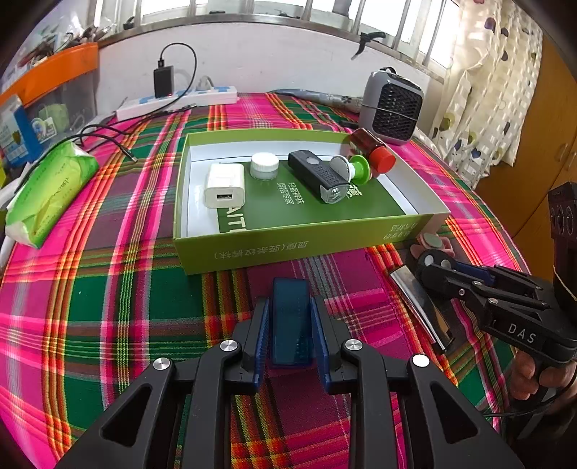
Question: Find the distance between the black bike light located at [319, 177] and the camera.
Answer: 0.187 m.

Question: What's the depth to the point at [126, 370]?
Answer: 0.088 m.

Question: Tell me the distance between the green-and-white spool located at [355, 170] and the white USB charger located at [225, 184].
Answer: 0.128 m.

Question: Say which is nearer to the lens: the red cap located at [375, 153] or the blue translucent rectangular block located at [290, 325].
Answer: The blue translucent rectangular block.

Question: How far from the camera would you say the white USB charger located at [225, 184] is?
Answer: 0.162 m.

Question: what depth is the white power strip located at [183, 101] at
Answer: 0.325 m.

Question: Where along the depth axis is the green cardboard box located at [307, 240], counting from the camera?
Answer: 0.140 m.

